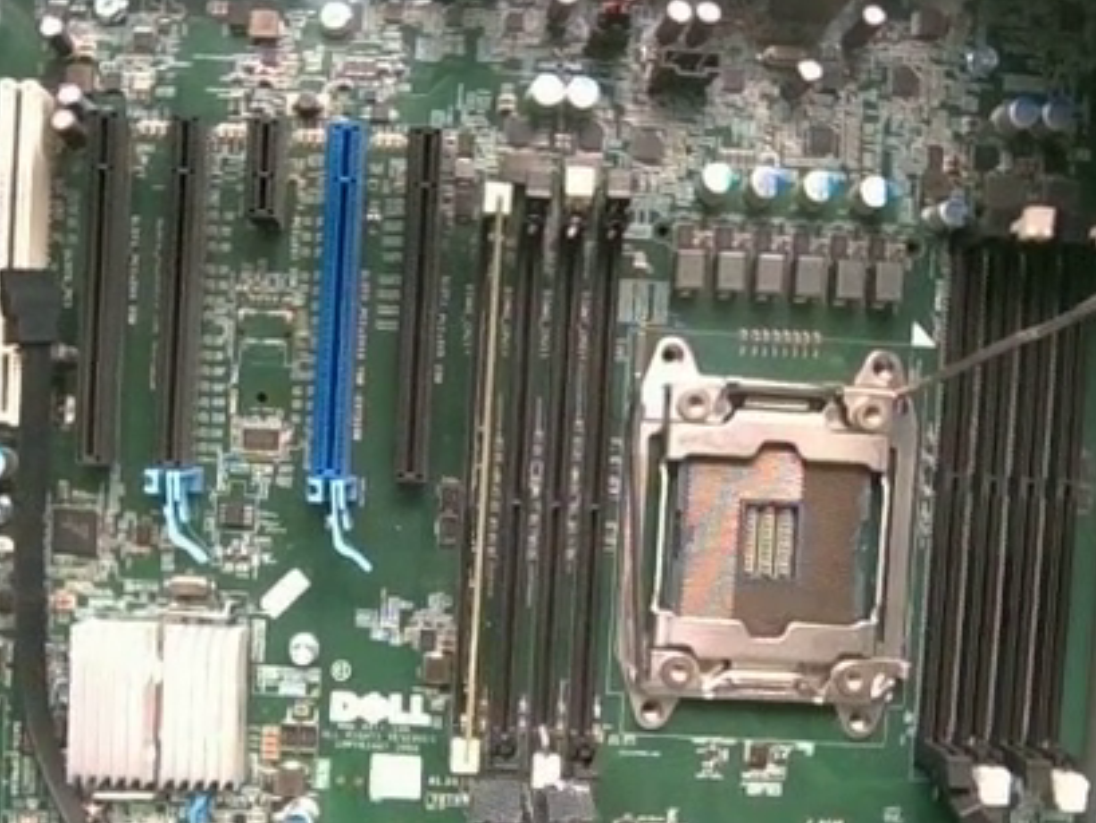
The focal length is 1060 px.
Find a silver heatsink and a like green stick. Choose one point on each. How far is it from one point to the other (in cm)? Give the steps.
Silver heatsink: at (159, 703), depth ≈ 27.3 cm
Like green stick: at (483, 470), depth ≈ 27.6 cm
Gap across the image ≈ 10.4 cm
Depth gap = 27.6 - 27.3 = 0.3 cm
Straight-line distance = sqrt(gap across the image^2 + depth gap^2) = sqrt(10.4^2 + 0.3^2) = 10.4 cm
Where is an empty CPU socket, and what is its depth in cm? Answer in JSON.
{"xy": [773, 529], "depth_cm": 28.1}
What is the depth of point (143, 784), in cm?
27.6
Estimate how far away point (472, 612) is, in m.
0.28
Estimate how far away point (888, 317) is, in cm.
28.2
